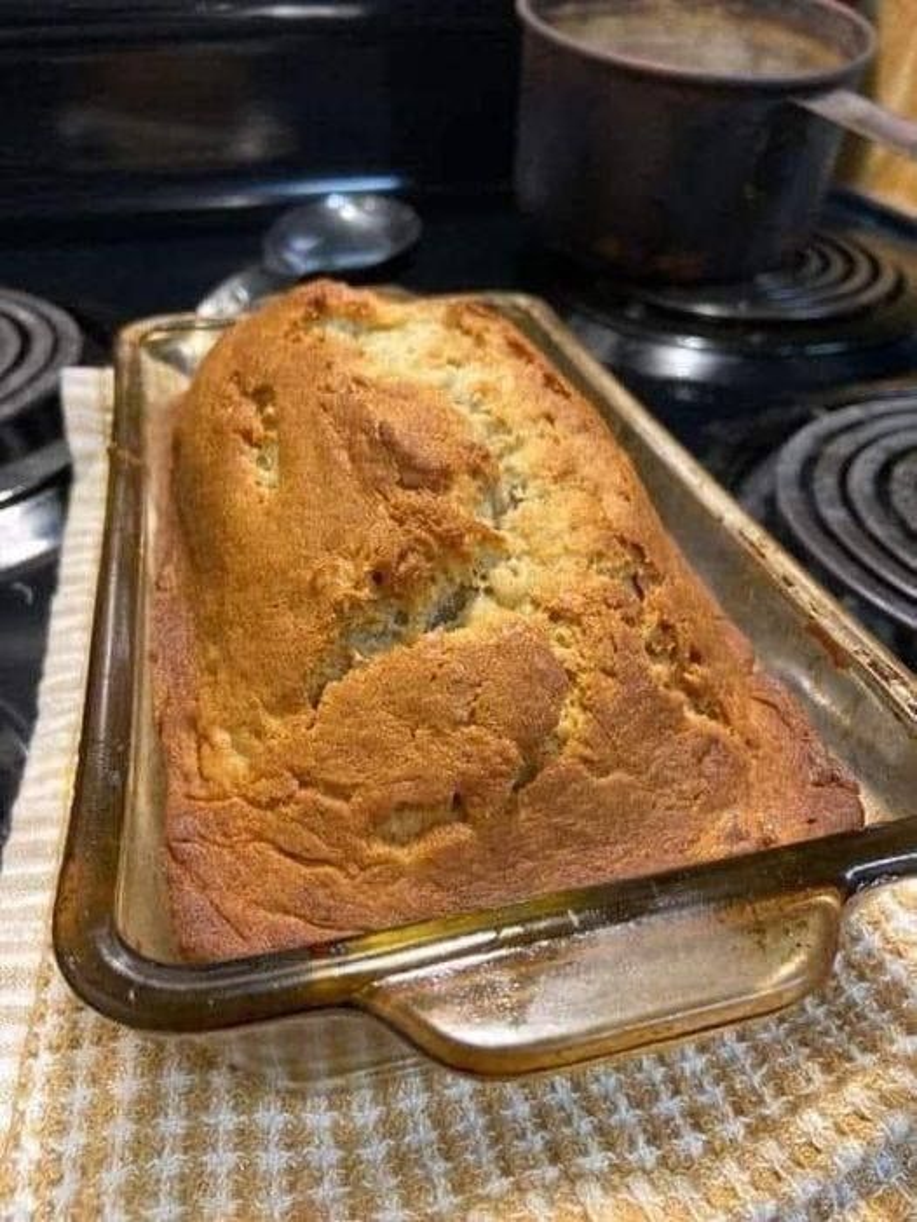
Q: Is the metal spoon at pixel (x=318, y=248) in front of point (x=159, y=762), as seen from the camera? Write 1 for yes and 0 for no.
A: 0
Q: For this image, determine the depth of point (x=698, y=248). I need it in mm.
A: Roughly 770 mm
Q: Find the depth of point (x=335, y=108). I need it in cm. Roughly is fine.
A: Roughly 85 cm
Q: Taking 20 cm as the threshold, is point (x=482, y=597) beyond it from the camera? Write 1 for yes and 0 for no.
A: 1
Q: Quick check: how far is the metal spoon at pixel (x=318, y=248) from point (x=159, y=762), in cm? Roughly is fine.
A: Roughly 33 cm
